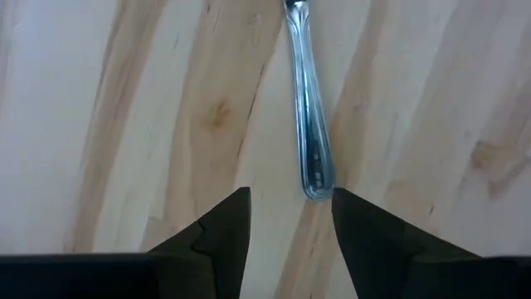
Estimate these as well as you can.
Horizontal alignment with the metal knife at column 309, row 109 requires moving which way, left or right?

To center on the metal knife at column 309, row 109, the arm must translate right.

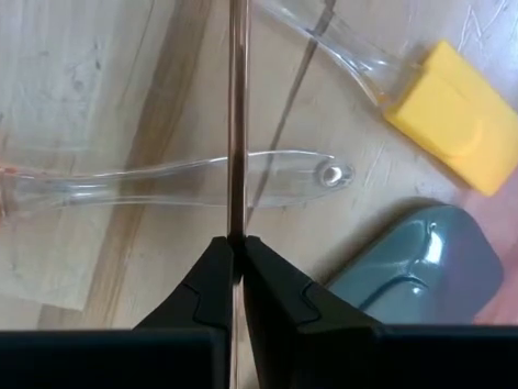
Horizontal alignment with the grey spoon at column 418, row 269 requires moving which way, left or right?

To center on the grey spoon at column 418, row 269, the arm must translate right.

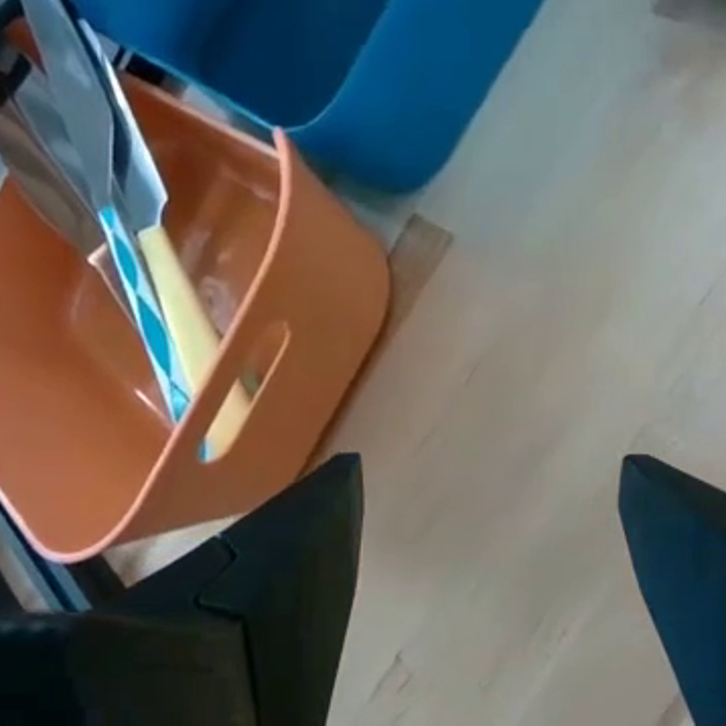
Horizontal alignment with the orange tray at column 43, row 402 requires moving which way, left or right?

To center on the orange tray at column 43, row 402, the arm must translate left.

